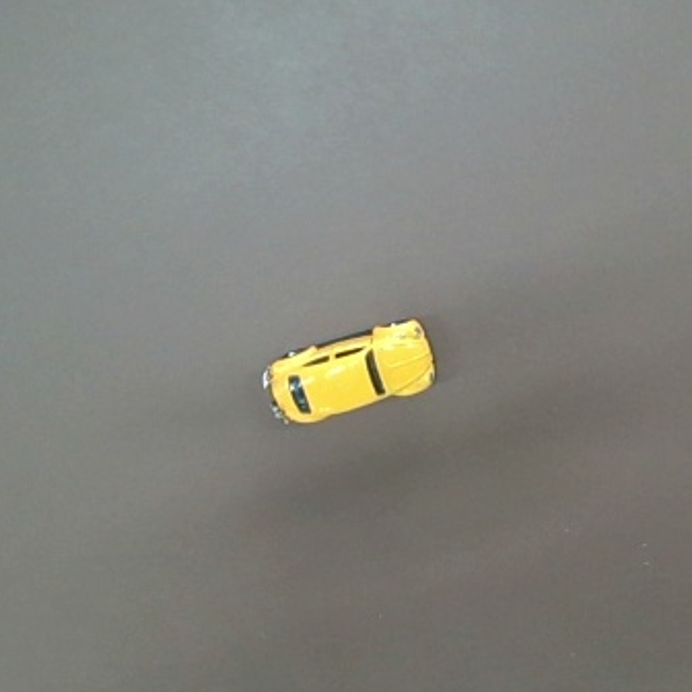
Edge to edge, the small yellow car at (363, 369) spans 1.8 in.
In real life, the small yellow car at (363, 369) is about 4.2 in long.
The distance from the camera to the small yellow car at (363, 369) comes out to 19.8 in.
